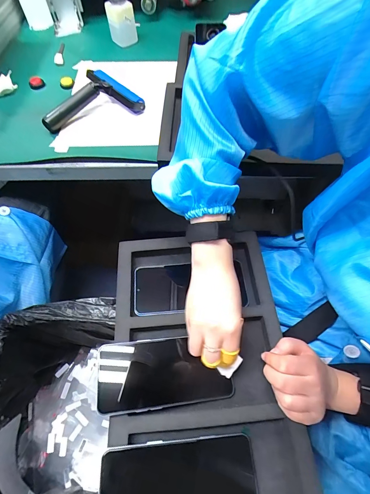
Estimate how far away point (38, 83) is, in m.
0.591
